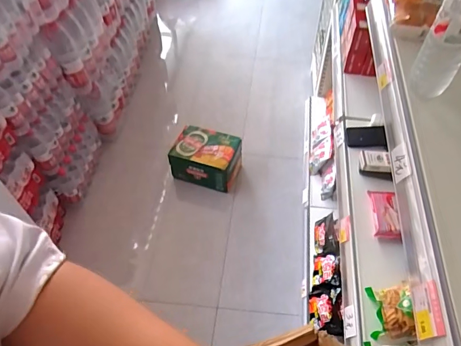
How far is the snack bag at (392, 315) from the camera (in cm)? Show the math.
Opposite edges: (390, 286), (396, 339)
True size ≈ 11.6 cm
Size in the image = √((396 - 390)² + (339 - 286)²) = 53 px
Focal length ≈ 390 px
Depth = focal length · true size / size in the image = 390 · 11.6 / 53 = 85.4 cm
